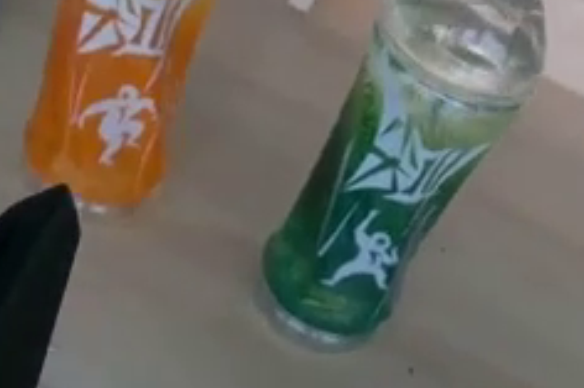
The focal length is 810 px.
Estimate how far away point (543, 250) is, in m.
0.55
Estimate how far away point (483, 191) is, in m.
0.57
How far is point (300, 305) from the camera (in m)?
0.38
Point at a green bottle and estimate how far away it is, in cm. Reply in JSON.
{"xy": [451, 67], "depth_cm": 28.7}
